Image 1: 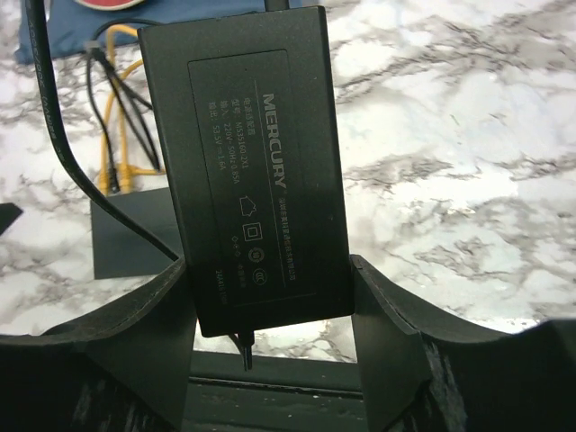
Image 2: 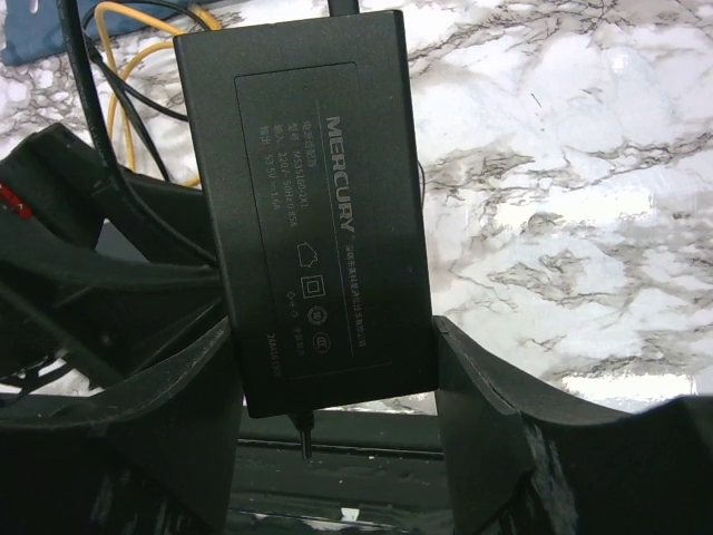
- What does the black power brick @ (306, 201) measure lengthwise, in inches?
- 4.0 inches.
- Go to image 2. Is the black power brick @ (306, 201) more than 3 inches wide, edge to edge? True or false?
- False.
